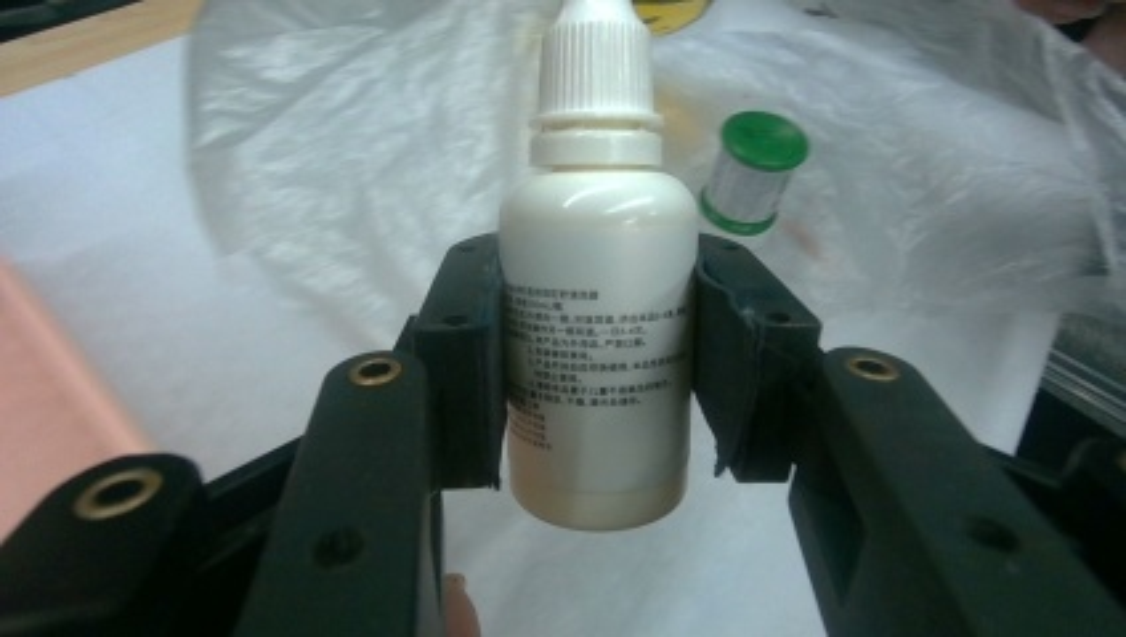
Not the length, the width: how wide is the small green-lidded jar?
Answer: 3.1 centimetres
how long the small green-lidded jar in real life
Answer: 5.4 centimetres
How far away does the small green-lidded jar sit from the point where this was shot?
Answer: 24.8 centimetres
